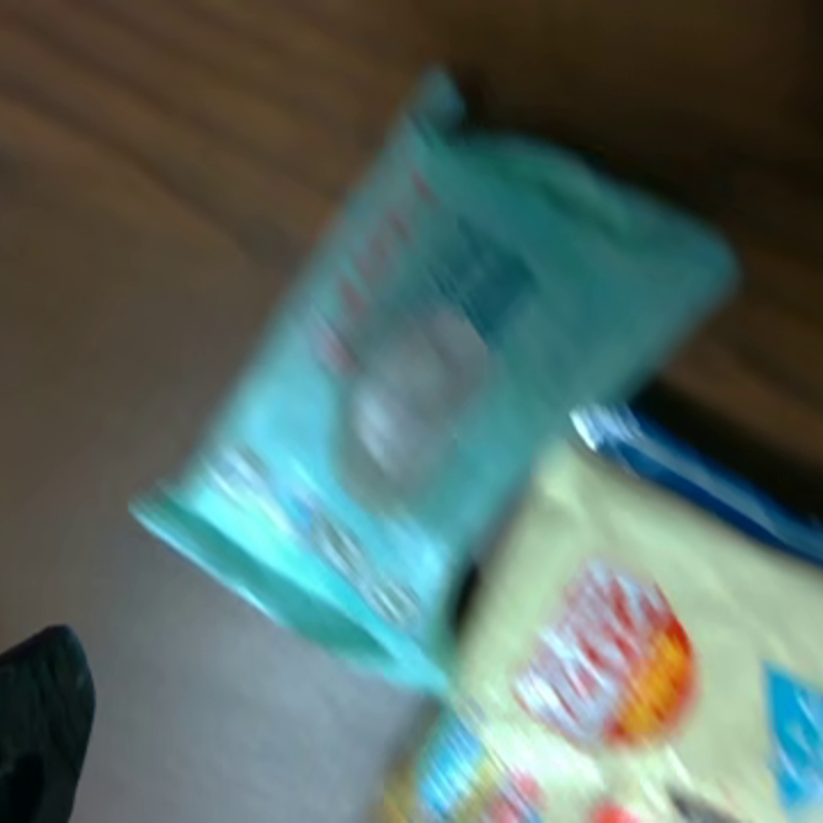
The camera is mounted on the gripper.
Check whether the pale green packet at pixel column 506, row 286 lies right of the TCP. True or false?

True.

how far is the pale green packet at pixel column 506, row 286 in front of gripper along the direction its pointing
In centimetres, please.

About 7.1 cm.

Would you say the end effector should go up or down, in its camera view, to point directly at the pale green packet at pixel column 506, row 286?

Up.

